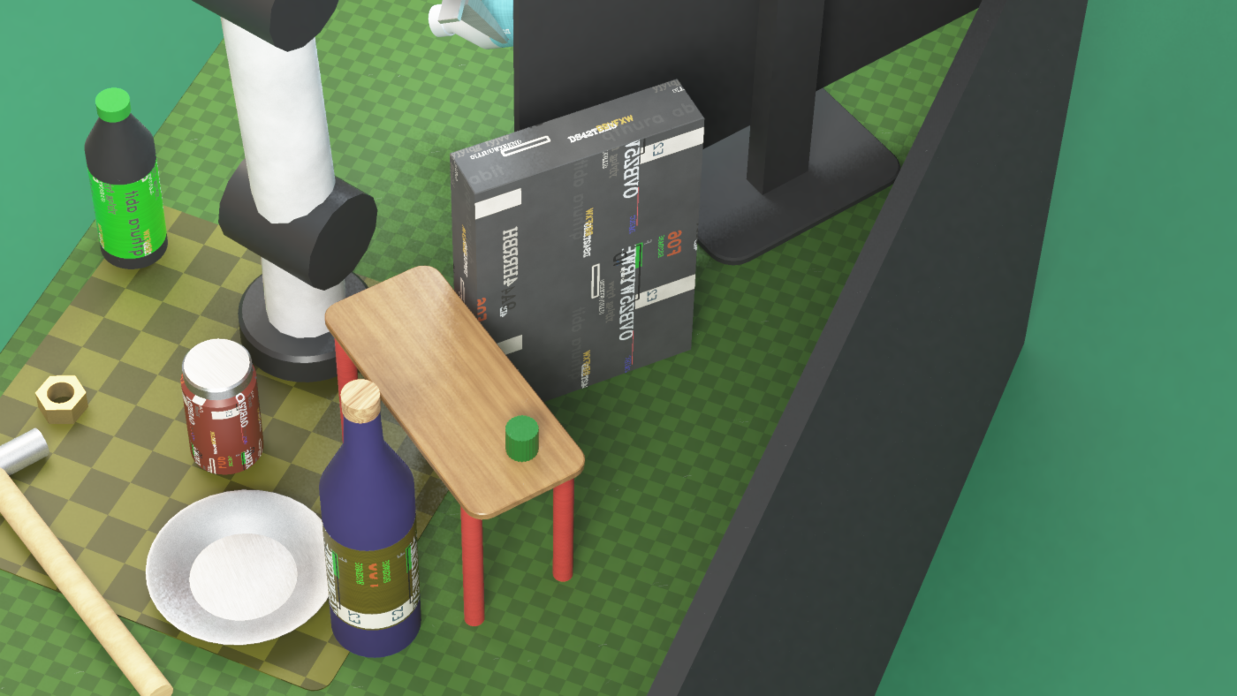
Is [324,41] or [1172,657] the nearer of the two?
[324,41]

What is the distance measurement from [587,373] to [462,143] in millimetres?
327

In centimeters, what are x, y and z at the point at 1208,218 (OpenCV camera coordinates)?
(71.7, -15.7, 374.2)

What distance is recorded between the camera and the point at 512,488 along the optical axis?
2470 millimetres

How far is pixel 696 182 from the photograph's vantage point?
2.623 meters

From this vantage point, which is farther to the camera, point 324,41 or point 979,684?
point 979,684

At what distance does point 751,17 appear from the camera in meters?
2.757

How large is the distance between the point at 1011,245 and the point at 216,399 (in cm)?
97.2

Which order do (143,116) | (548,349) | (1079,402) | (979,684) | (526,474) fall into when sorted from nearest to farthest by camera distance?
(526,474) → (548,349) → (979,684) → (1079,402) → (143,116)

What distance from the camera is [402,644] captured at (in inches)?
101.20

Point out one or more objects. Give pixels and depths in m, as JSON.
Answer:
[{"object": "jar", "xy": [222, 406], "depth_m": 2.615}, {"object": "plate", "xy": [239, 567], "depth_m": 2.623}]

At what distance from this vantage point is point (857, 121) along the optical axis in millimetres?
2975

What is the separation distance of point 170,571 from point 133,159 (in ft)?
1.265

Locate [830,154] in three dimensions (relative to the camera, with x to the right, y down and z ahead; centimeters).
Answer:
(20.3, -18.6, 294.6)

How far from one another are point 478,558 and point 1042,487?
111.6 cm

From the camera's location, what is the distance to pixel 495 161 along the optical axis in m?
2.529

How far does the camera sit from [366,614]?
2.523 meters

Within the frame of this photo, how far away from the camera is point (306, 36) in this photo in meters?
2.444
